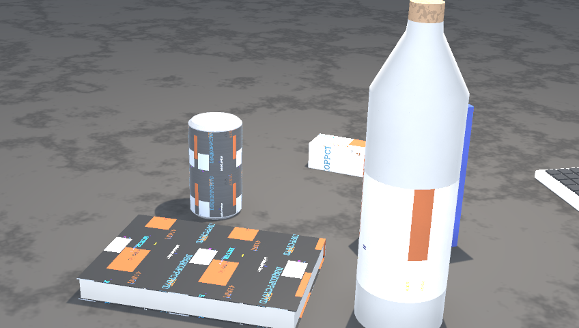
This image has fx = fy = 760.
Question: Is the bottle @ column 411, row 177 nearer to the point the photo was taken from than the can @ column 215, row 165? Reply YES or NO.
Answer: YES

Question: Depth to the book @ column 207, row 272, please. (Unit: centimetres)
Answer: 78.2

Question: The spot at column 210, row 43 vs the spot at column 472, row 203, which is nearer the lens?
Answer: spot at column 472, row 203

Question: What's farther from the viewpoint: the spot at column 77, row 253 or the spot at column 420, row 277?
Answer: spot at column 77, row 253

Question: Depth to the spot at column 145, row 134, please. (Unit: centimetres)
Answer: 123.2

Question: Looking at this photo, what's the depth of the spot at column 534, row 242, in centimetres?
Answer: 91.8

